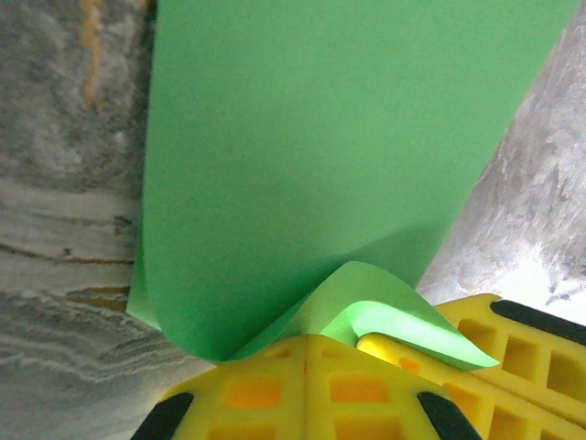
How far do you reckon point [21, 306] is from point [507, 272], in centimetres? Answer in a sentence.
The actual distance between point [21, 306] and point [507, 272] is close to 25.1cm.

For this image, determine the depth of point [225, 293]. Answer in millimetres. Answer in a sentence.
From where the picture was taken, point [225, 293] is about 63mm away.

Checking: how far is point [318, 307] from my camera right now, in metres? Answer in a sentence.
Measured from the camera, point [318, 307] is 0.086m away.

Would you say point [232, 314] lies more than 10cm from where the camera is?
no

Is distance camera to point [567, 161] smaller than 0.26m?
yes

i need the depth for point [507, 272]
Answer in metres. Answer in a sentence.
The range from the camera to point [507, 272] is 0.228m.

